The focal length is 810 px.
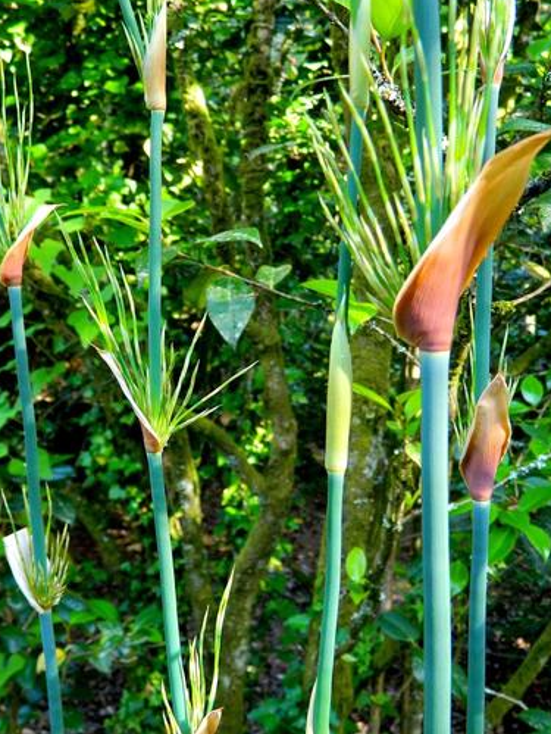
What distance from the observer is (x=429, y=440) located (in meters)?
0.26

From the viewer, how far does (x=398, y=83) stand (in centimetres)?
73

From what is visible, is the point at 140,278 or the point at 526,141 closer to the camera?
the point at 526,141

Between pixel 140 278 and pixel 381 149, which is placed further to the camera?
pixel 381 149

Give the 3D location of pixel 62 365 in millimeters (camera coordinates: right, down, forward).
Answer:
(-357, -3, 1363)

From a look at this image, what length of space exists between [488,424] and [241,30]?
4.64 ft

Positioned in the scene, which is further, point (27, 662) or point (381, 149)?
point (27, 662)

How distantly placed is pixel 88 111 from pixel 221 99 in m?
0.29

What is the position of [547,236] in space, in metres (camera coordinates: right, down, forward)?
(0.43, -0.21, 1.29)

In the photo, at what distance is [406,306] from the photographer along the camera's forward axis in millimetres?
255

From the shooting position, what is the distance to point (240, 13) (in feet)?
5.42

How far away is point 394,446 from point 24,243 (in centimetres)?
84

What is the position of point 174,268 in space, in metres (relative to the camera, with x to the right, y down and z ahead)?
(-0.20, -0.19, 1.59)

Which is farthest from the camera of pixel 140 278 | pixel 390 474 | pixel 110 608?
pixel 110 608

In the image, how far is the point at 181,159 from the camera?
65.3 inches

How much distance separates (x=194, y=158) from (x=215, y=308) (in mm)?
604

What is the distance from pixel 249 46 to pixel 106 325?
0.98 m

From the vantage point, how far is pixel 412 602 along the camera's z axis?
1.25m

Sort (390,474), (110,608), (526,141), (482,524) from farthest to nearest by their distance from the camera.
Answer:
(110,608), (390,474), (482,524), (526,141)

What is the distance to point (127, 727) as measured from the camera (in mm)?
1567

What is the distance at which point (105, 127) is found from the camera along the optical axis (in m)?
1.68

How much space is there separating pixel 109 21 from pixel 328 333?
0.84 meters

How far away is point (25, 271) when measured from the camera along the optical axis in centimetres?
128
